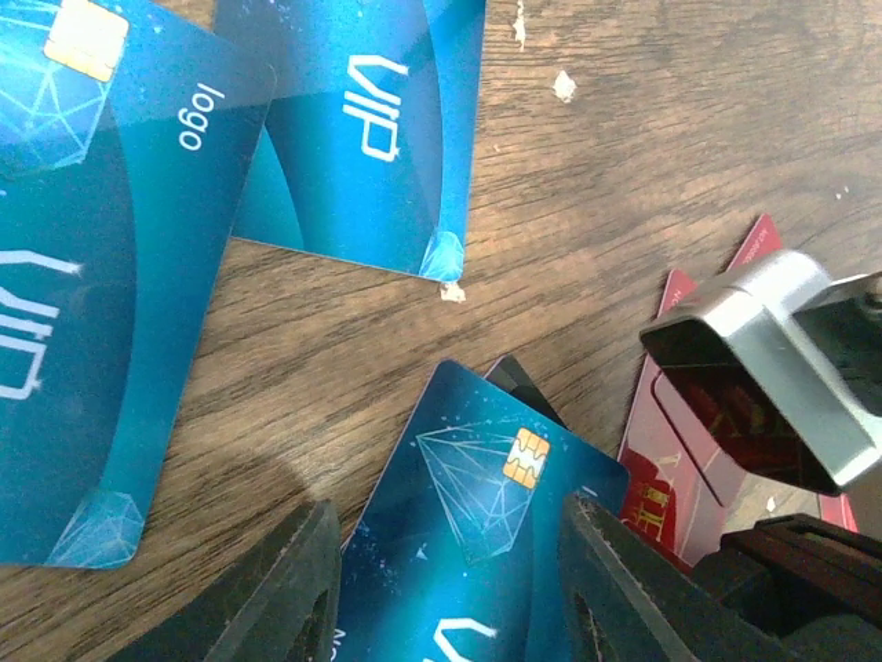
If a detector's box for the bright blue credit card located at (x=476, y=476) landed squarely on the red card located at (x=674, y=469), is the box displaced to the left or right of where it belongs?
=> Right.
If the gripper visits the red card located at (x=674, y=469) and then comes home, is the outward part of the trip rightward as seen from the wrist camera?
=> Yes.
